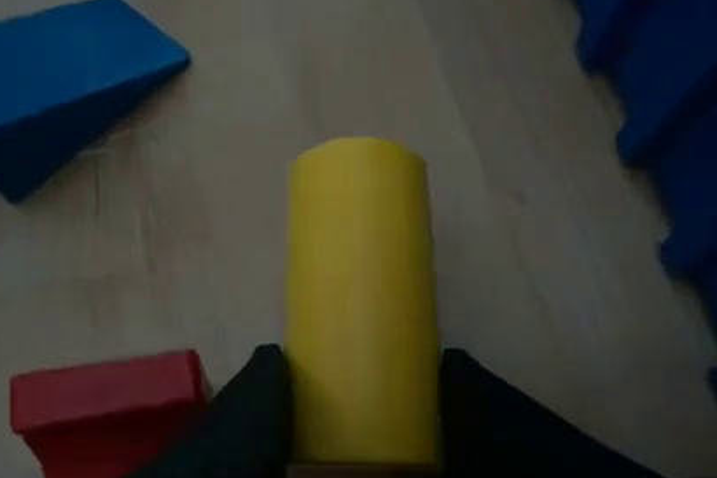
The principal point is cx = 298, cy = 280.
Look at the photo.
what's the x/y/z offset of the blue wedge from the fingertips in cm? camera axes: x right, y down, z forward
[-7.0, -6.3, 1.5]
